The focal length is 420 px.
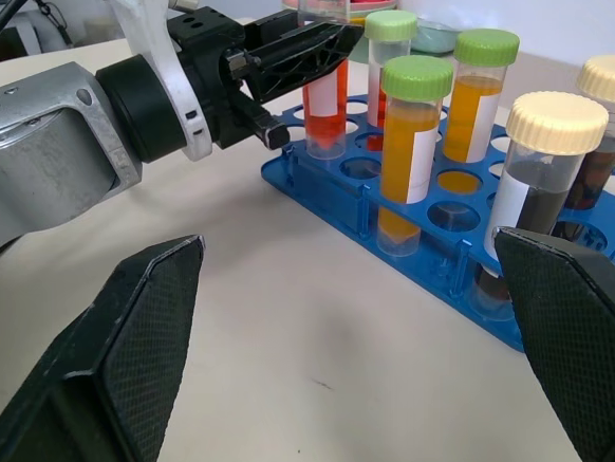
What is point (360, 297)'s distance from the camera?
240 millimetres

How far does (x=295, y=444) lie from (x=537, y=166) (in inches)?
5.94

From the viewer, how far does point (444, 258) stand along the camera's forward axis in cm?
25.2

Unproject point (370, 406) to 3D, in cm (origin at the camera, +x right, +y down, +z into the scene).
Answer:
(2.8, 7.8, 18.8)

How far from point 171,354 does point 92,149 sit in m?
0.132

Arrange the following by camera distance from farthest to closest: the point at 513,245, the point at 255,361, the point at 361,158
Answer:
the point at 361,158 → the point at 255,361 → the point at 513,245

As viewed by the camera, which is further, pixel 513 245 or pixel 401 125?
pixel 401 125

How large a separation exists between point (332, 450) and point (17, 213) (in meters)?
0.161

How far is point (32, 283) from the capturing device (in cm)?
26.3

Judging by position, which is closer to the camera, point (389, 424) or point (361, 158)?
point (389, 424)

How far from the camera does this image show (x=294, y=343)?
0.217 metres

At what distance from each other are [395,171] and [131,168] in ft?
0.443

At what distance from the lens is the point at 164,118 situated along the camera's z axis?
0.188 meters

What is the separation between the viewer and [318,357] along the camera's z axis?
0.209m

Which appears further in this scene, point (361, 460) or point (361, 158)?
point (361, 158)

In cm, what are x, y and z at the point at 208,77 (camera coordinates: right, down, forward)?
(-4.5, -7.0, 18.9)

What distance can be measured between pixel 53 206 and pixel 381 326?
16.5cm

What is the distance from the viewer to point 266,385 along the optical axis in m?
0.199

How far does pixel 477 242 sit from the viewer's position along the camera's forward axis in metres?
0.210

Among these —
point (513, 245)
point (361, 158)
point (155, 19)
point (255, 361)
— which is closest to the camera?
point (513, 245)

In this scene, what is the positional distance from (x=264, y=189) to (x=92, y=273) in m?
0.136

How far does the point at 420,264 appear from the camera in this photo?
0.823 ft

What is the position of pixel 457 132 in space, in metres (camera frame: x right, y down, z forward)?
(0.093, -0.062, 0.261)
